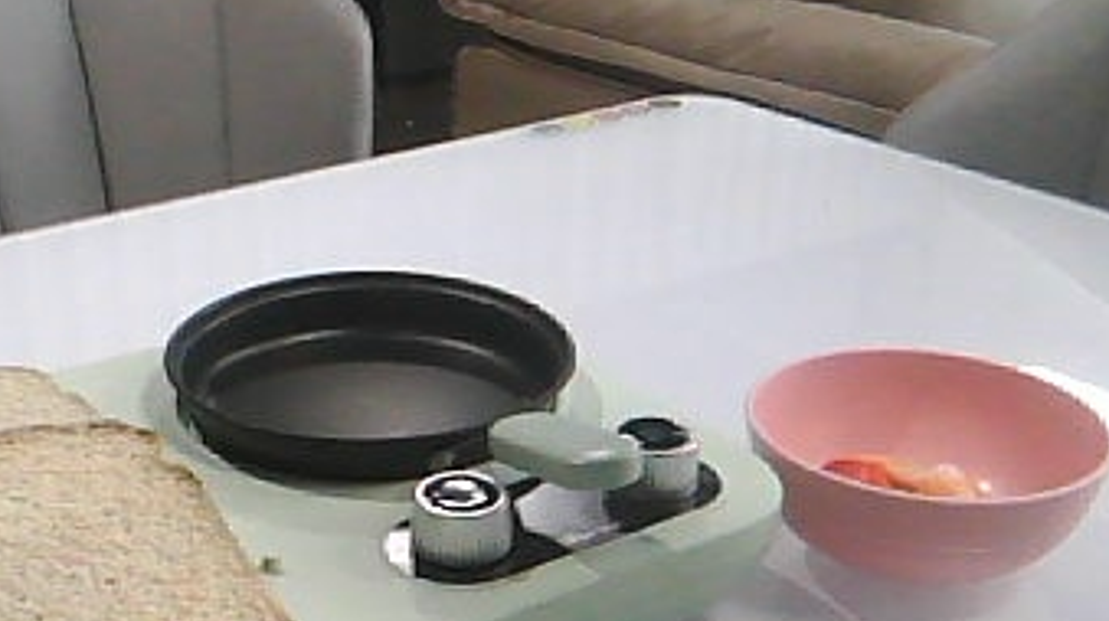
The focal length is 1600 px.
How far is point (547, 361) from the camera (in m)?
0.649
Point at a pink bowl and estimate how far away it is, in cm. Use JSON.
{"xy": [1015, 433], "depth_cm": 64.6}
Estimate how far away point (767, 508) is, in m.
0.564
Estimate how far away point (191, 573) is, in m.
0.498
